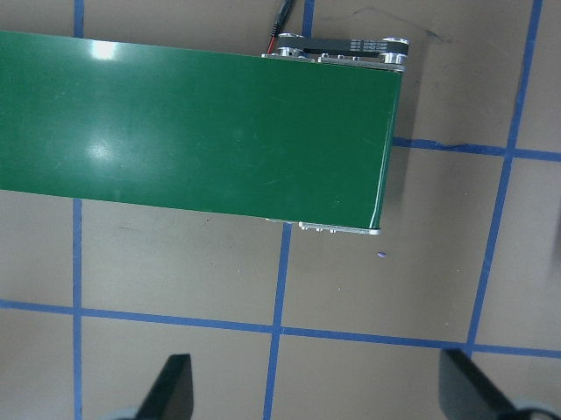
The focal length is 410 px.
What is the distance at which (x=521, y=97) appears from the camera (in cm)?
43.5

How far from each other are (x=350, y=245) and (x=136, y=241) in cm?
24.8

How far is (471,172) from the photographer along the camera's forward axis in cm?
45.1

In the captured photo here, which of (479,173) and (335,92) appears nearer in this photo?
(335,92)

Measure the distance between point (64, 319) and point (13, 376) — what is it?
108 millimetres

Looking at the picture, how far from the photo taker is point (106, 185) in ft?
1.27

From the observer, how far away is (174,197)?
38.8 centimetres

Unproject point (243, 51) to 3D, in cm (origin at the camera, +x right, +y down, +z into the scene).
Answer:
(-4.3, -16.7, 42.8)

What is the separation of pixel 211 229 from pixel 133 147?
13.2 cm

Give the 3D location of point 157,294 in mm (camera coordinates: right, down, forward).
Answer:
(-151, 101, 482)

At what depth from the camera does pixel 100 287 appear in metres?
0.48

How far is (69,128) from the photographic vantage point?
0.38 m

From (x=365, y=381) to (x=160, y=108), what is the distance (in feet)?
1.30

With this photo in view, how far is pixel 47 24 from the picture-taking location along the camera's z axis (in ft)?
1.39

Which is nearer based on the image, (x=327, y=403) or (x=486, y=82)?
(x=486, y=82)

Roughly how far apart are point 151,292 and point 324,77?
315 millimetres

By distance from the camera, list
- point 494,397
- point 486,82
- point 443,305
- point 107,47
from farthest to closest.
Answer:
point 443,305 > point 486,82 > point 107,47 > point 494,397

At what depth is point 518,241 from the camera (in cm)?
46.5

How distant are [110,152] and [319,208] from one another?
20.5cm

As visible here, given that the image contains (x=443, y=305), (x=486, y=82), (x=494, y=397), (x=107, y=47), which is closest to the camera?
(x=494, y=397)

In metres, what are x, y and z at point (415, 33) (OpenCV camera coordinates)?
(0.137, -0.184, 0.423)

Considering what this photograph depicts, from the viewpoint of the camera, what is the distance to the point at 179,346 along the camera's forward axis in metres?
0.49

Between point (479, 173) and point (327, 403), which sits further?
point (327, 403)
